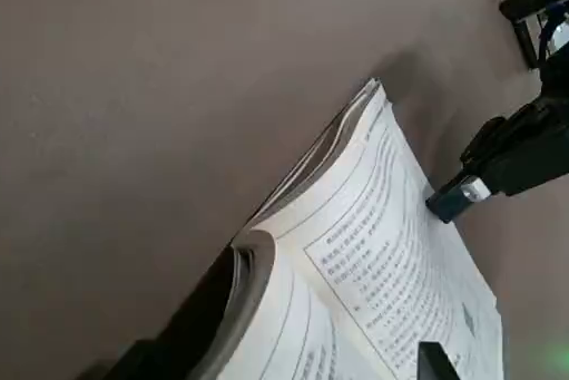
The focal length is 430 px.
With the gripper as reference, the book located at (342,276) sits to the right.
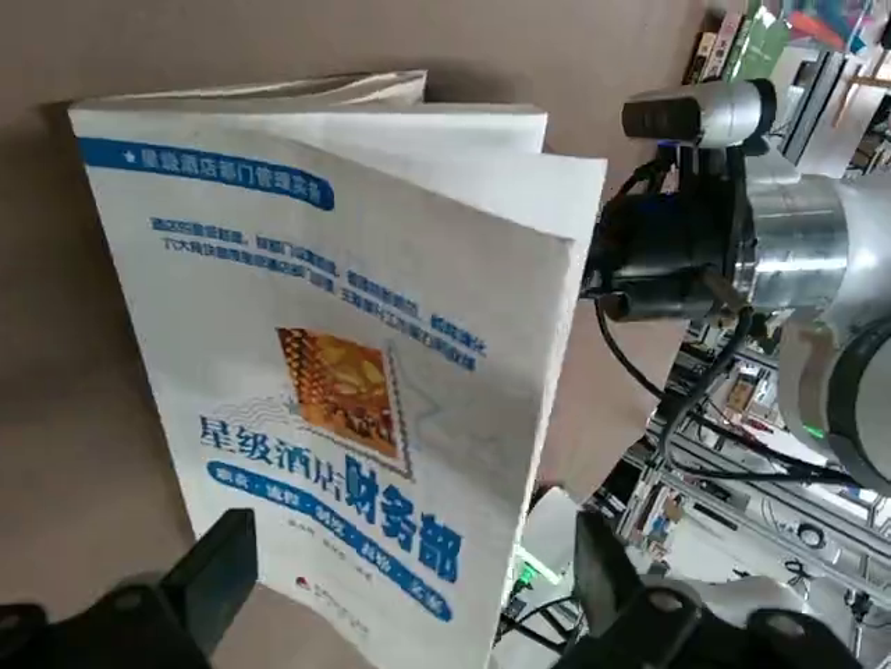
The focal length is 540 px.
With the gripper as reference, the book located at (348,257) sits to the left.
